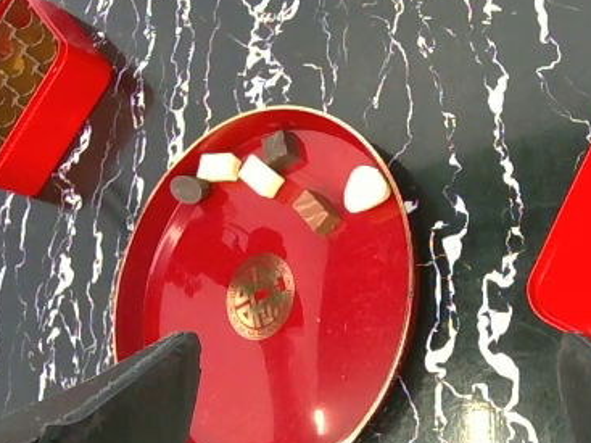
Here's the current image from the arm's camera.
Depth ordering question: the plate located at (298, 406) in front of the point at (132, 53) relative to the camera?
yes

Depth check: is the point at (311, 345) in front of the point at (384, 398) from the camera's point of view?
no

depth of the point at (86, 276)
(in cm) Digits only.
66.9

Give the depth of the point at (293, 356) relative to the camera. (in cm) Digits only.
47.6

